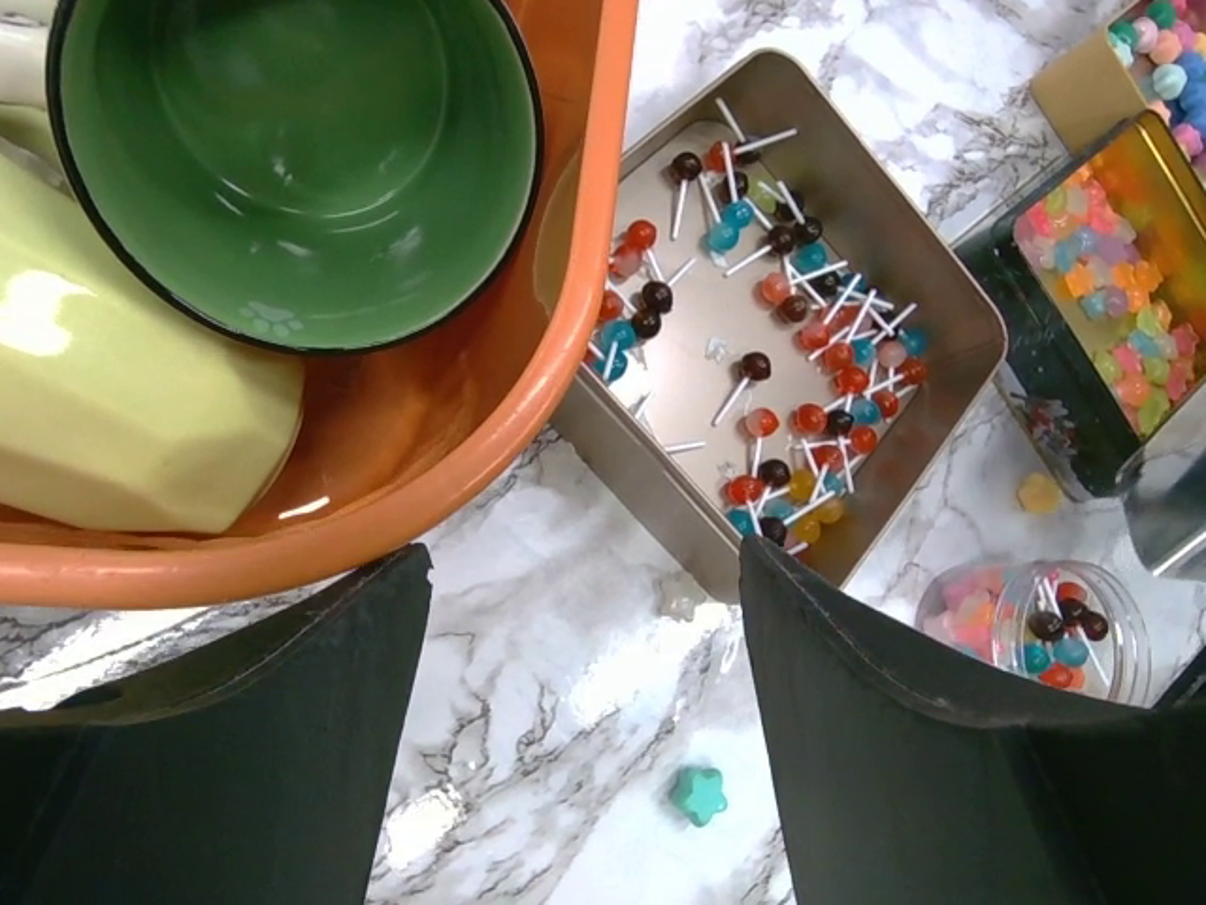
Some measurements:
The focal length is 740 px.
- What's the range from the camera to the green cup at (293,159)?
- About 9.6 in from the camera.
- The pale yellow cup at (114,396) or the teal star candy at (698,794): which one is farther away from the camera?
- That would be the teal star candy.
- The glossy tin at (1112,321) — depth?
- 18.0 in, roughly.
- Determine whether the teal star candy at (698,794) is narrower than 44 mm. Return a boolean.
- true
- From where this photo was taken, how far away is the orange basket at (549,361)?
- Somewhere near 5.5 in.
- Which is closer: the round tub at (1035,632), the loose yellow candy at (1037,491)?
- The round tub.
